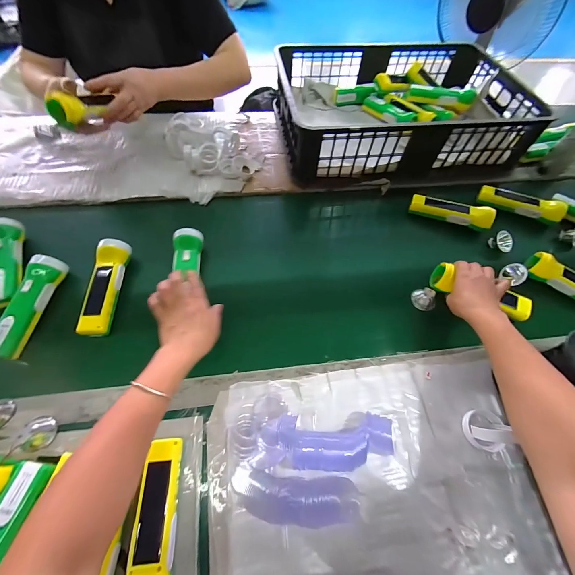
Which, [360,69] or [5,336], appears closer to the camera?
[5,336]

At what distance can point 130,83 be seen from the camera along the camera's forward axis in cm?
59.5

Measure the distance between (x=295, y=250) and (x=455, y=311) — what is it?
37.5cm

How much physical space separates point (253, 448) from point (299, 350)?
0.925ft

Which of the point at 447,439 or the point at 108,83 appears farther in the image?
the point at 108,83

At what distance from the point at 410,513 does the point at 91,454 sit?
1.235 ft

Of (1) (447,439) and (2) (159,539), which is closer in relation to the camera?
(2) (159,539)

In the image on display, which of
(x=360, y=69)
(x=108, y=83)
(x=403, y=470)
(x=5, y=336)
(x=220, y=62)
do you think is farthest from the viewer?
(x=360, y=69)

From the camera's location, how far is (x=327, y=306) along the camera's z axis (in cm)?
64.5

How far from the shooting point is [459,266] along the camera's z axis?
473 mm

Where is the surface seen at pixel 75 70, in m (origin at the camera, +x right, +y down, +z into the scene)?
(-0.581, -0.594, 0.751)

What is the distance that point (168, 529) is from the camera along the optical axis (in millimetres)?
308

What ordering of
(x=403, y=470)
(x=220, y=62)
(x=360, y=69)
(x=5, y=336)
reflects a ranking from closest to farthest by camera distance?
(x=403, y=470) < (x=5, y=336) < (x=220, y=62) < (x=360, y=69)

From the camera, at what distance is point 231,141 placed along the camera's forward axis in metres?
0.699

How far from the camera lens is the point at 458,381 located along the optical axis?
1.435 feet

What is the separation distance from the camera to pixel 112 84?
1.889ft

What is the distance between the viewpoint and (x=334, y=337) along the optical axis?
61.4 cm

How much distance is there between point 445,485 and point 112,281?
592 millimetres

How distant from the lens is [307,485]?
351 mm

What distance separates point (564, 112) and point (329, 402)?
102.0cm

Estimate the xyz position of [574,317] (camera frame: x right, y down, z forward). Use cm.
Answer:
(59.2, 6.1, 56.6)

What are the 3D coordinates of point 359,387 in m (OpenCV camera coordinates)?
(0.111, 0.155, 0.424)

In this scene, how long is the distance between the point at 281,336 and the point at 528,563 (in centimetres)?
48.8
